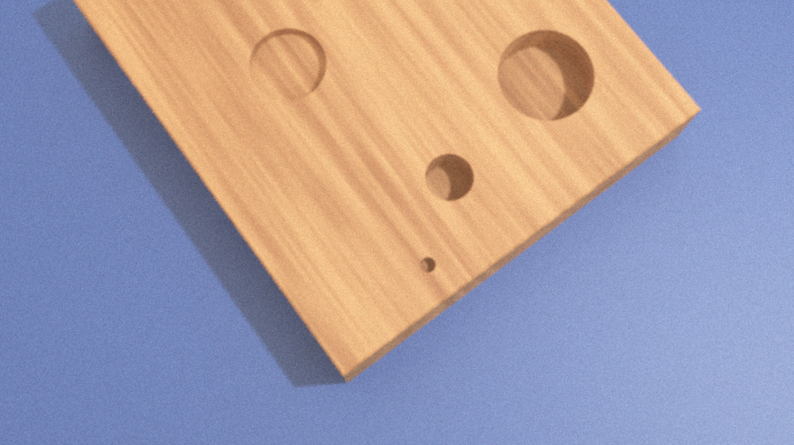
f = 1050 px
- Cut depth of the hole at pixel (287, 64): 0.4 centimeters
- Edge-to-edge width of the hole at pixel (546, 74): 2.6 centimeters
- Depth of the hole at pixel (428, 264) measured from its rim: 0.4 centimeters
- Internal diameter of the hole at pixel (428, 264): 0.4 centimeters
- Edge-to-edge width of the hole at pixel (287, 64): 2.1 centimeters
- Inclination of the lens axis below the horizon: 77°
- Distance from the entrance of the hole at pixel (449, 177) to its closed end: 1.1 centimeters
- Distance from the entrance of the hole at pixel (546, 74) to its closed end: 1.3 centimeters
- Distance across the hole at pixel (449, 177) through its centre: 1.3 centimeters
